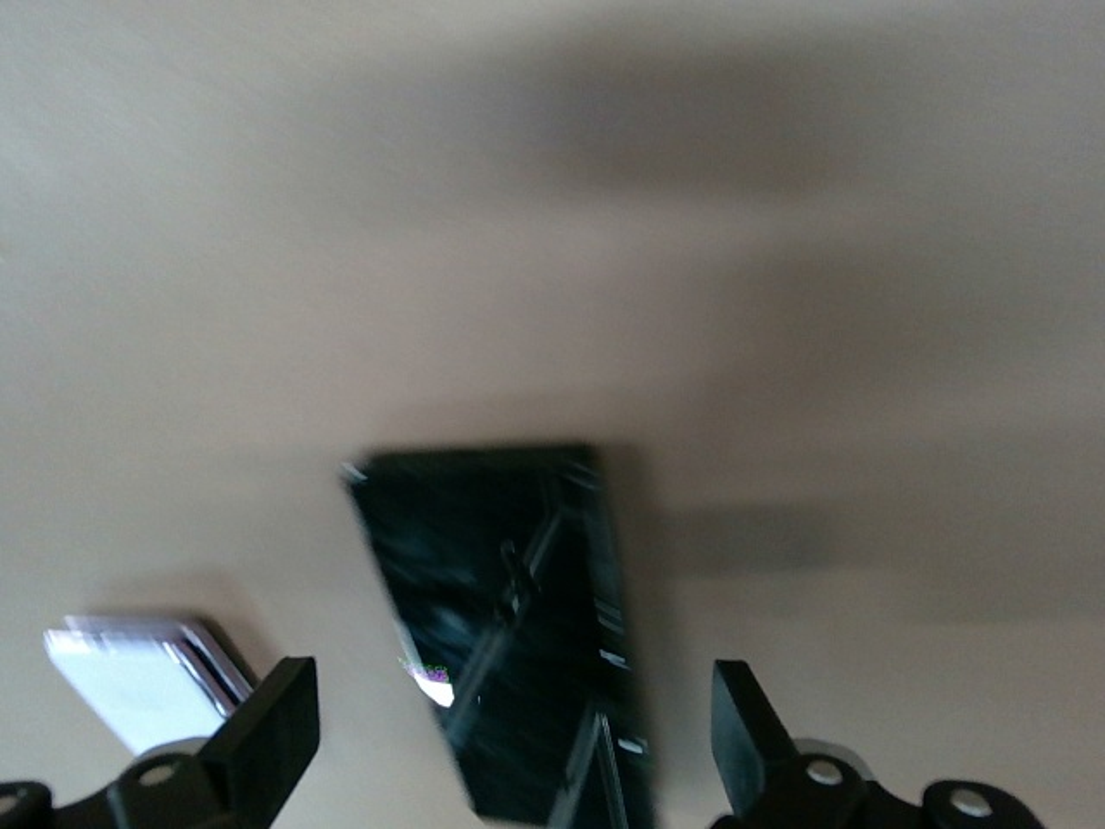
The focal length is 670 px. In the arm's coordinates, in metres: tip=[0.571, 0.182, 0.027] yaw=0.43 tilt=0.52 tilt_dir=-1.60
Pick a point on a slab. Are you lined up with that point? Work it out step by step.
Slab: at (501, 622)
Where the gripper would land: (547, 585)
Error right in the picture ≈ -0.015 m
Error up in the picture ≈ -0.018 m
Picture right, in the arm's axes = (cos(yaw), sin(yaw)) = (cos(0.43), sin(0.43)) = (0.909, 0.417)
Picture up, in the arm's axes = (-sin(yaw), cos(yaw)) = (-0.417, 0.909)
Move = error right × picture right + error up × picture up = -0.015 × (0.909, 0.417) + (-0.018) × (-0.417, 0.909) = (-0.006, -0.023) m
Target = tip + move = (0.571, 0.182) + (-0.006, -0.023) = (0.565, 0.159) m
Length of the move = √((-0.006)² + (-0.023)²) = 0.024 m
Lined up (within 0.02 m)? 0.024 ≥ 0.02, so no
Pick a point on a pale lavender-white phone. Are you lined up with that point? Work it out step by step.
Pale lavender-white phone: at (140, 677)
Where the gripper would land: (547, 585)
Error right in the picture ≈ -0.164 m
Error up in the picture ≈ -0.079 m
Picture right, in the arm's axes = (cos(yaw), sin(yaw)) = (cos(0.43), sin(0.43)) = (0.909, 0.417)
Picture up, in the arm's axes = (-sin(yaw), cos(yaw)) = (-0.417, 0.909)
Move = error right × picture right + error up × picture up = -0.164 × (0.909, 0.417) + (-0.079) × (-0.417, 0.909) = (-0.116, -0.140) m
Target = tip + move = (0.571, 0.182) + (-0.116, -0.140) = (0.455, 0.042) m
Length of the move = √((-0.116)² + (-0.140)²) = 0.182 m
Lined up (within 0.02 m)? 0.182 ≥ 0.02, so no
